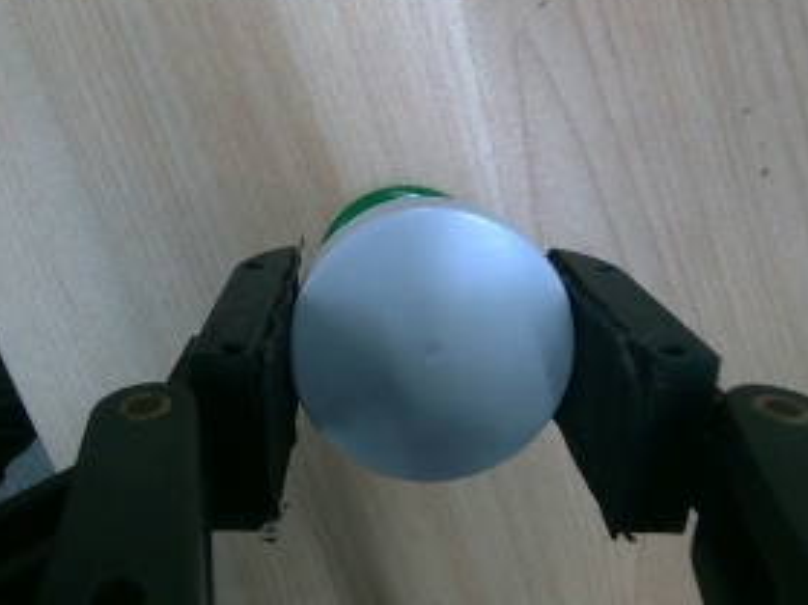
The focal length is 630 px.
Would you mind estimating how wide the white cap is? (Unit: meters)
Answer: 0.037 metres
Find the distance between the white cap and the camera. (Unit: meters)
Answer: 0.081 metres
